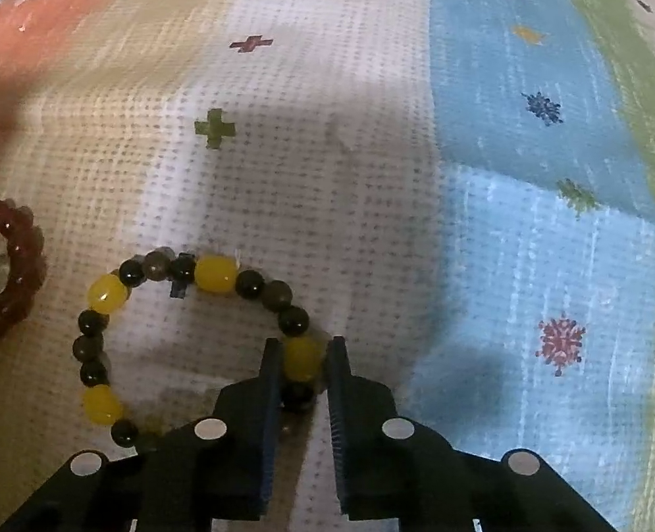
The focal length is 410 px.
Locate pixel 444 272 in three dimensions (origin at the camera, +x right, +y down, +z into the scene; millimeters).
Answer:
(39, 2, 131)

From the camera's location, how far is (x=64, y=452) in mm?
110

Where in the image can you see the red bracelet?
(3,220)

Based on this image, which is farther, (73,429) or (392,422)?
(73,429)

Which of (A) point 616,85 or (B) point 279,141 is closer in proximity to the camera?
(B) point 279,141

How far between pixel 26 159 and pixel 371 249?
6.25 inches

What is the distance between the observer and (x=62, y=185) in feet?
0.460

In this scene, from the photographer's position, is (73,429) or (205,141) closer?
(73,429)

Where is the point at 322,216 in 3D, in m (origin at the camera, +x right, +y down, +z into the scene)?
(-0.002, -0.017, 0.136)

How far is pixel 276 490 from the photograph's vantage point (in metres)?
0.111

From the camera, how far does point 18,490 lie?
0.102 m

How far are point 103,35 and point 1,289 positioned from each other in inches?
5.66

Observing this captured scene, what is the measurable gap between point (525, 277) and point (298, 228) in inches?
3.29

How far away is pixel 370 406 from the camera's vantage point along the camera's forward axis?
0.296 feet

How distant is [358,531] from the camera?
0.106m

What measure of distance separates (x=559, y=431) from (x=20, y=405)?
201mm

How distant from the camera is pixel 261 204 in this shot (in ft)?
0.455

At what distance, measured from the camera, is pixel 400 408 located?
12.0cm

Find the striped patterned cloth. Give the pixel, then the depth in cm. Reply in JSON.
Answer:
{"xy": [509, 154], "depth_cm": 15.4}
